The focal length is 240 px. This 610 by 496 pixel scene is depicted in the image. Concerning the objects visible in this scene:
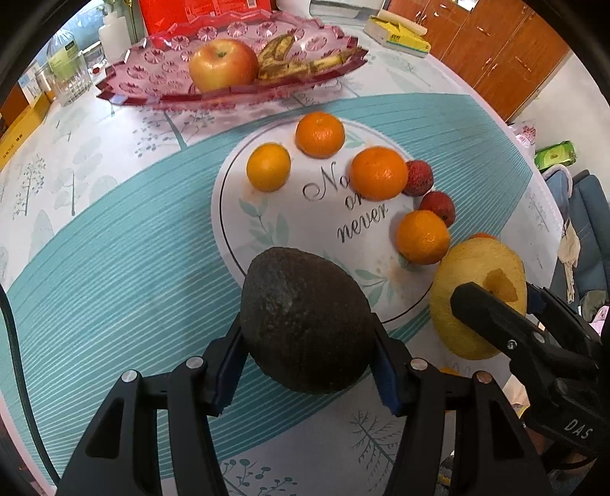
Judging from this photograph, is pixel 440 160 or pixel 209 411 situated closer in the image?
pixel 209 411

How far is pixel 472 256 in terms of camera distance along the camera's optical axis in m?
0.102

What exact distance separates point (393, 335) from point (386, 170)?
118mm

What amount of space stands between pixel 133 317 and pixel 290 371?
12.2 centimetres

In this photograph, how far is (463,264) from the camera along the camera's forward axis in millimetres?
104

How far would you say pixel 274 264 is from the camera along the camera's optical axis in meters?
0.095

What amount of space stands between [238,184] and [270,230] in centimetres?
4.6

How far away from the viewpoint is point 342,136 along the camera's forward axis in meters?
0.170

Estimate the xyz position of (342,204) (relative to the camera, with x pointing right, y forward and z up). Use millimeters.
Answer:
(30, 176, 42)

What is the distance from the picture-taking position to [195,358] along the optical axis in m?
0.077

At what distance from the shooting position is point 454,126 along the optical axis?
0.258 m

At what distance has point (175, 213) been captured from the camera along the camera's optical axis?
0.153 m

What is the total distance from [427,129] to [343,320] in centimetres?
28.2

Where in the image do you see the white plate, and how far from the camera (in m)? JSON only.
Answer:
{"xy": [229, 229], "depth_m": 0.156}

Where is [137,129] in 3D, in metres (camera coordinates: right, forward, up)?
(-0.174, 0.172, 0.136)

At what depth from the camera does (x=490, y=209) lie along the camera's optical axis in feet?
0.705

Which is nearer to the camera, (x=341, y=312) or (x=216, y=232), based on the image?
(x=341, y=312)

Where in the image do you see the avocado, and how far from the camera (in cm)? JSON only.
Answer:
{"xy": [305, 321], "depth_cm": 7.9}

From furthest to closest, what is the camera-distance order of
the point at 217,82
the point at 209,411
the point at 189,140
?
1. the point at 189,140
2. the point at 217,82
3. the point at 209,411
